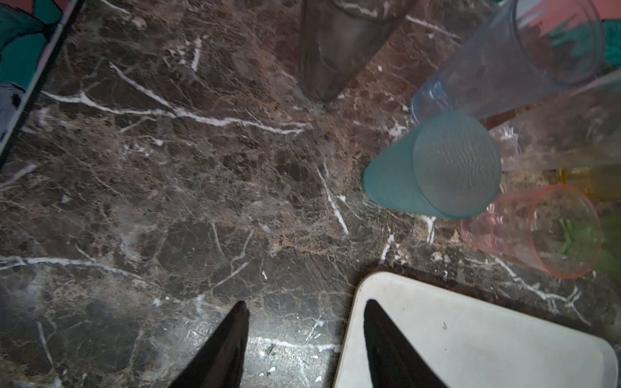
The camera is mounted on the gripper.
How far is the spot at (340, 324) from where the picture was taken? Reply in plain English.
Estimated at 25.8cm.
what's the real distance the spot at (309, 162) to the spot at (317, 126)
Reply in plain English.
Somewhere around 4.5cm.
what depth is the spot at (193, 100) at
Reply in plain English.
I'd estimate 25.7cm.
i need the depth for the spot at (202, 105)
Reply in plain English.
It's about 25.8cm away.
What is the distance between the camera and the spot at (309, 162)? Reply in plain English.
Depth: 27.0cm.
